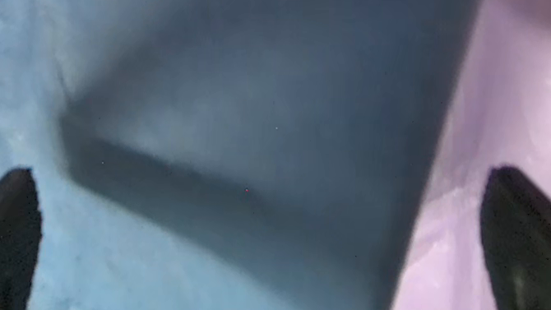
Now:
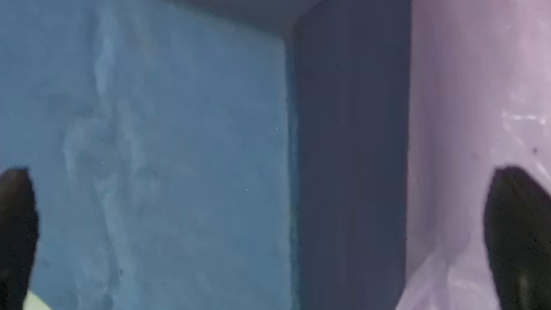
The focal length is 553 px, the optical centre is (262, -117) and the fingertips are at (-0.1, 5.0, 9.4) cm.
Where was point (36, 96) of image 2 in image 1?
out of view
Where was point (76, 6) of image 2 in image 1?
out of view
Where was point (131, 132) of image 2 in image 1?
[63, 48]
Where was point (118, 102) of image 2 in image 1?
out of view
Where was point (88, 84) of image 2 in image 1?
out of view
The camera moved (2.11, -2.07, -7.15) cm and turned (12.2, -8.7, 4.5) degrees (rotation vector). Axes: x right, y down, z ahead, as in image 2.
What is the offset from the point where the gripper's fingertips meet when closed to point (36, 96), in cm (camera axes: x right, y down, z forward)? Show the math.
In image 1: out of view, so can't triangulate
Depth by eye ≈ 17.9 cm
Right of the camera ≈ -7.3 cm
Down from the camera ≈ 6.4 cm
From the fingertips = (right, down, depth) - fingertips = (-7.3, 6.4, 17.9) - (-0.1, 5.0, 9.4) = (-7.2, 1.4, 8.5) cm
Between the fingers? no
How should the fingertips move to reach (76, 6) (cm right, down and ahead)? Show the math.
In image 1: out of view, so can't triangulate
Depth by eye ≈ 15.7 cm
Right of the camera ≈ -5.3 cm
Down from the camera ≈ 3.3 cm
From the fingertips = (right, down, depth) - fingertips = (-5.3, 3.3, 15.7) - (-0.1, 5.0, 9.4) = (-5.2, -1.7, 6.3) cm
Between the fingers? no
